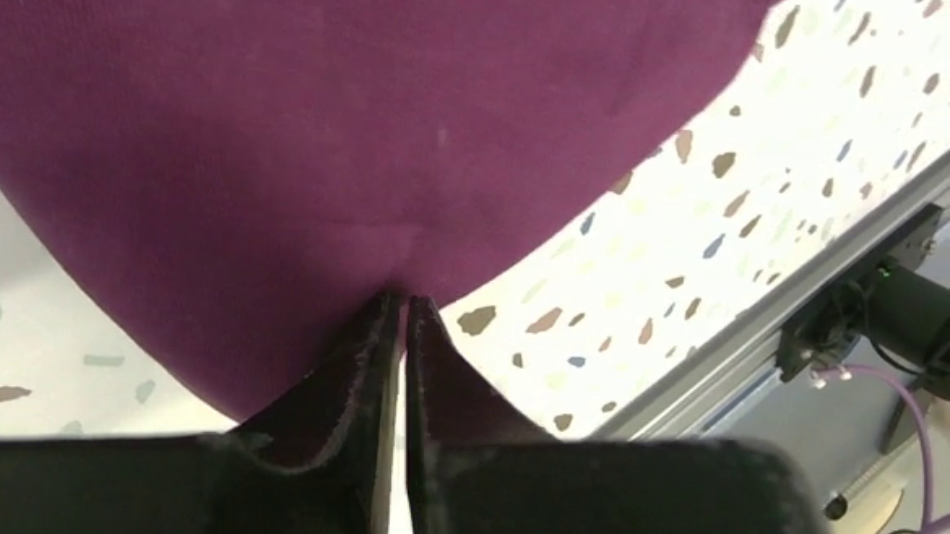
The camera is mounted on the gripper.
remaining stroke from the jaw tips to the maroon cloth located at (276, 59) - 1.4 centimetres
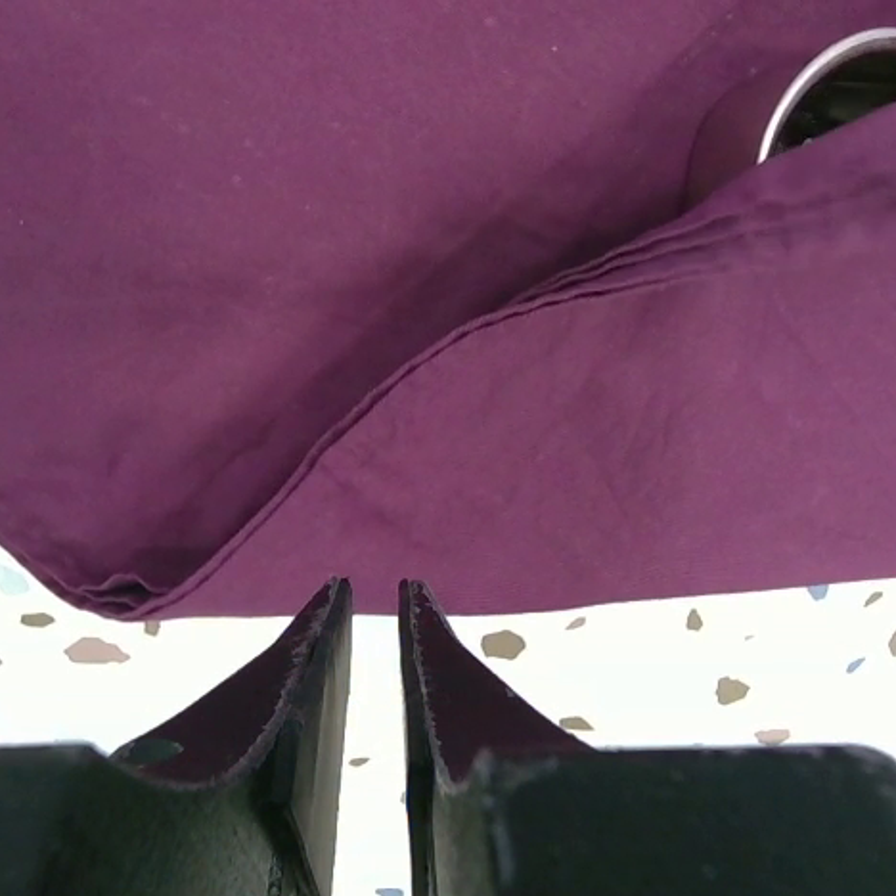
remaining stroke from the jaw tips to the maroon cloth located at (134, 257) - 10.0 centimetres
